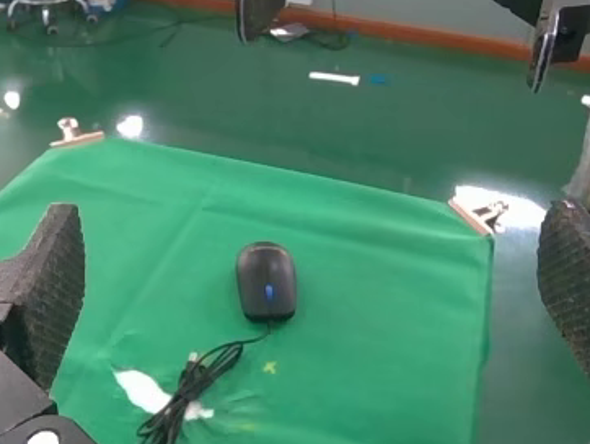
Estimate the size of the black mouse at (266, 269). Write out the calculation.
Real span: about 8.0 cm
Edge pixels: (266, 242), (266, 320)
Span in pixels = 320 - 242 = 78 px
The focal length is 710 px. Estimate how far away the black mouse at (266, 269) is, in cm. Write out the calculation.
Distance from the camera = focal length * real span / span in pixels = 710 * 8.0 / 78 = 72.8 cm
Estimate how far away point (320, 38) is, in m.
3.026
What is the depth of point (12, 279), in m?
0.123
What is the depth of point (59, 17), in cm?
315.7
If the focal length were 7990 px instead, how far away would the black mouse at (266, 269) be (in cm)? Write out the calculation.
Distance from the camera = focal length * real span / span in pixels = 7990 * 8.0 / 78 = 819.5 cm
